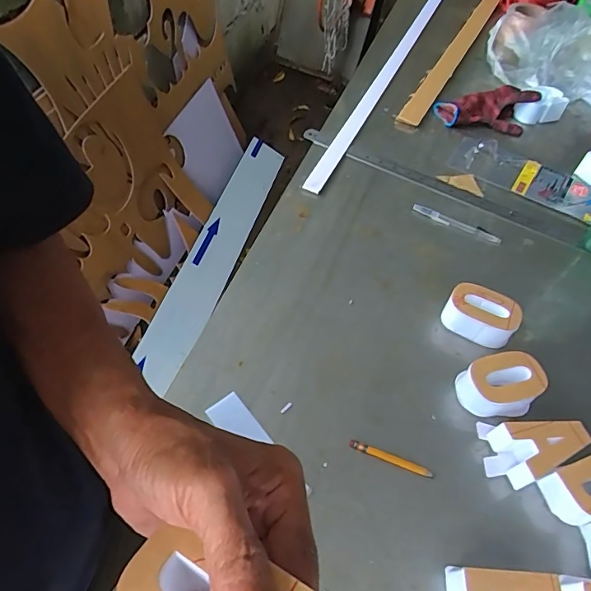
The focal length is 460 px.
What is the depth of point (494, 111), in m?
0.85
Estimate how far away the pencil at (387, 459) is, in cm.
49.2
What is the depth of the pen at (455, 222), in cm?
70.8
